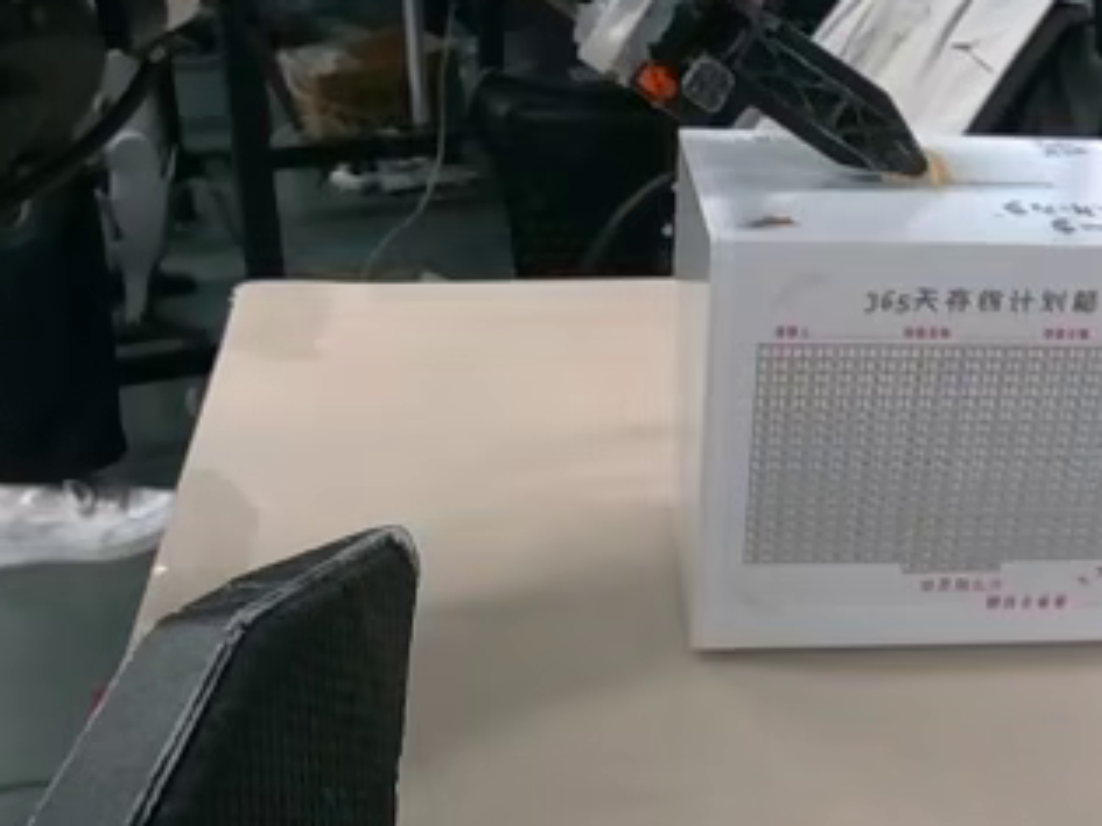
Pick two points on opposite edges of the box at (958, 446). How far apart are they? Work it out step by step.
Real span: about 17.2 cm
Edges: (958, 141), (958, 642)
Span in pixels = 642 - 141 = 501 px
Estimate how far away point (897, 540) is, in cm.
44.1
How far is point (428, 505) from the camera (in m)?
0.519
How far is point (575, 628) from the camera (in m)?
0.467
